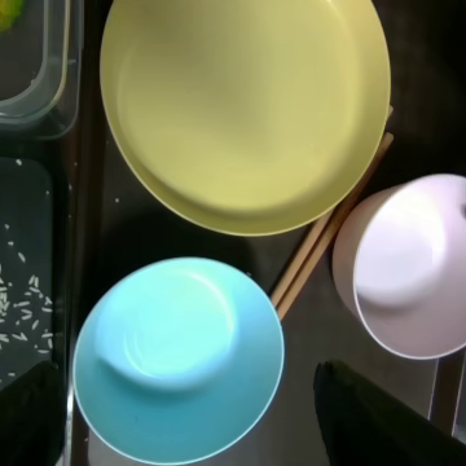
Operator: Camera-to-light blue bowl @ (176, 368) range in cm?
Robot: 27.8
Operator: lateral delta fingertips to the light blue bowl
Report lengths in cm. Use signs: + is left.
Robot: +0.6
